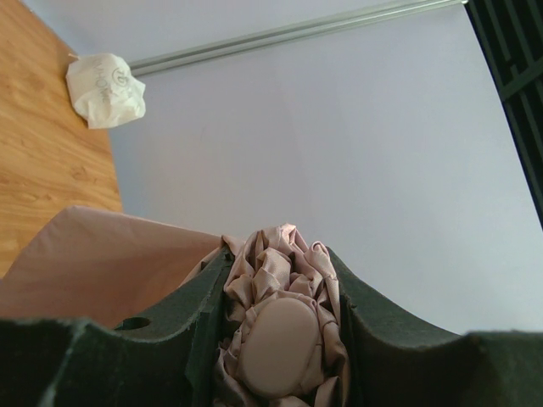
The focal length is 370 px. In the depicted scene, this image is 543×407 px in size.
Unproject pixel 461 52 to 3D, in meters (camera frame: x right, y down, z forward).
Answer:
(0.469, -0.371, 0.886)

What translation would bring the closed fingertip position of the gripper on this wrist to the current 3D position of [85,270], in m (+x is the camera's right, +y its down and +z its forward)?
(-0.096, 0.014, 0.036)

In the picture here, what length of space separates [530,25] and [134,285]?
9.187 ft

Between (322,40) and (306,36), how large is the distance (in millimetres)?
41

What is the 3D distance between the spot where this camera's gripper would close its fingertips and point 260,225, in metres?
0.69

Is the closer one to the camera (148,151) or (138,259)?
(138,259)

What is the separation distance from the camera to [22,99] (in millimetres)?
543

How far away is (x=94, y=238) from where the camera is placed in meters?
0.18

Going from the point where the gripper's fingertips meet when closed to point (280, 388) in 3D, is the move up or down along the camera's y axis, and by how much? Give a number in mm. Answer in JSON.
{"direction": "down", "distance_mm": 26}

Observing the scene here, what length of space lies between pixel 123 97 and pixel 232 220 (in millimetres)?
339

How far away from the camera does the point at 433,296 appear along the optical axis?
793 mm

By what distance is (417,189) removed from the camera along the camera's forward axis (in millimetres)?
834

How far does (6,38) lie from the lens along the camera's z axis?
0.54m

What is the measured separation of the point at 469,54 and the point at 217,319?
40.06 inches

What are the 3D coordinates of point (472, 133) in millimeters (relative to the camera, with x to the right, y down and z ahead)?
(475, -166, 851)

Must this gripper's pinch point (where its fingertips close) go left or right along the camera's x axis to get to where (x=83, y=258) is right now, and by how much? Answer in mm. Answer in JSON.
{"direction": "left", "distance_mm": 96}

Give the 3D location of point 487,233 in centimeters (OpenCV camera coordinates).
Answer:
(48.8, 6.8, 80.9)

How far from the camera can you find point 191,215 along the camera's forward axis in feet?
2.79

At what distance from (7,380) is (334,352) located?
72mm

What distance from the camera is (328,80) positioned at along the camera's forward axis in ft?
2.91

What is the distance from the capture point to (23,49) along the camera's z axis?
579mm

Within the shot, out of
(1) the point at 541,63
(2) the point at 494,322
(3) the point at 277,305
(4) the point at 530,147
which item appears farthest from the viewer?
(4) the point at 530,147

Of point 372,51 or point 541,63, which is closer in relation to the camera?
point 372,51

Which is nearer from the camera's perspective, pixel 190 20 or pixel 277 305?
pixel 277 305

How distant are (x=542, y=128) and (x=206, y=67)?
2.23 m

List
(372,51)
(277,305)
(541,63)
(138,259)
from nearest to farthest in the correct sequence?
(277,305)
(138,259)
(372,51)
(541,63)

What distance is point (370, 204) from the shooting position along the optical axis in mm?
834
